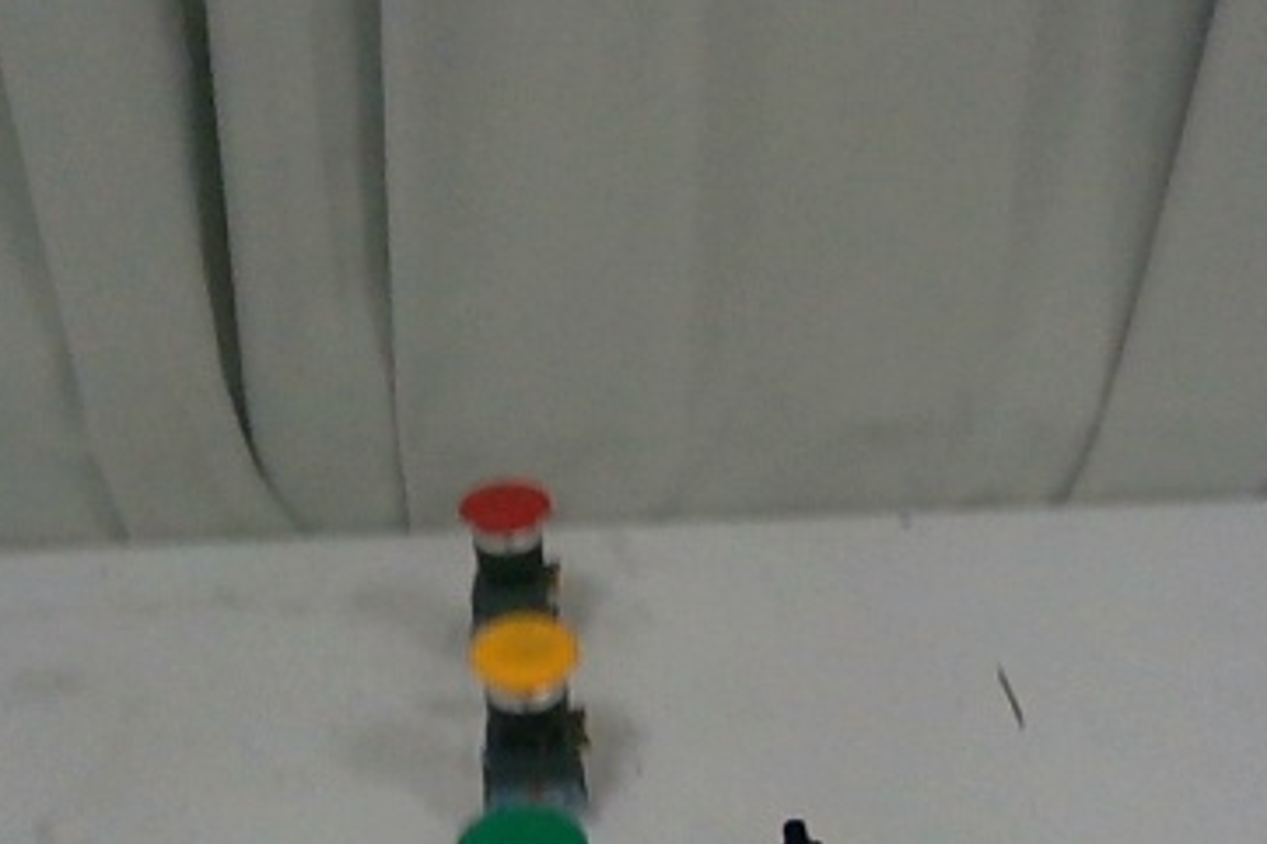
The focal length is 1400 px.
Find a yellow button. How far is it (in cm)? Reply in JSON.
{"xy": [523, 656], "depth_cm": 47.5}
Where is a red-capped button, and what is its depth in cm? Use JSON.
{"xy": [516, 506], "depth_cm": 57.5}
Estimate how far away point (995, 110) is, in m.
0.578
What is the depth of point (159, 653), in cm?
62.3
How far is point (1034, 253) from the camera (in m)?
0.622
